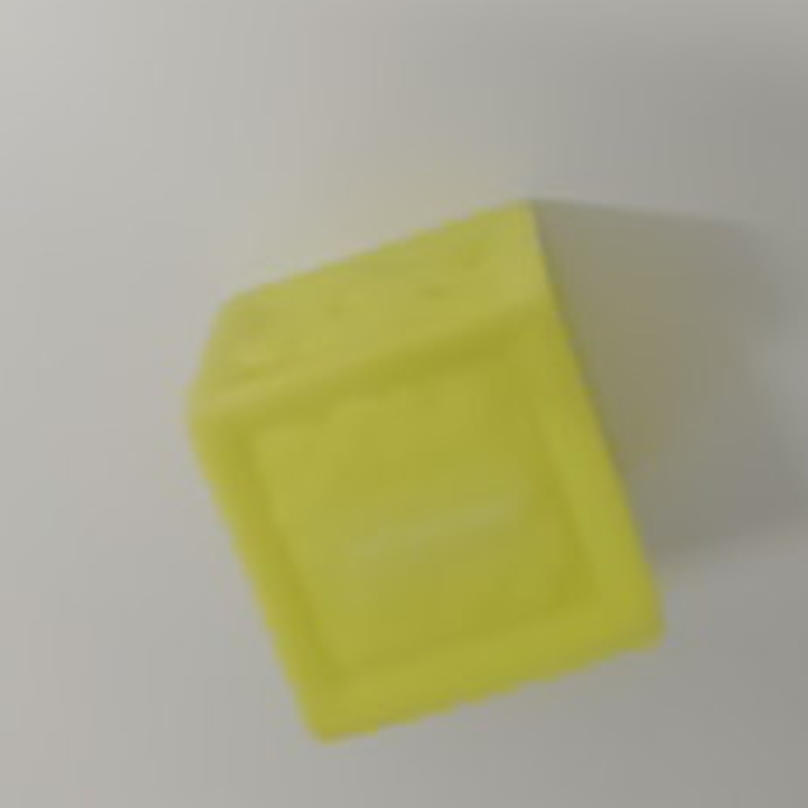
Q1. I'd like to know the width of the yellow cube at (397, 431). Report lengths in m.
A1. Roughly 0.053 meters.

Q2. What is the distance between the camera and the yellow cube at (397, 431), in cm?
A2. About 24.1 centimeters.

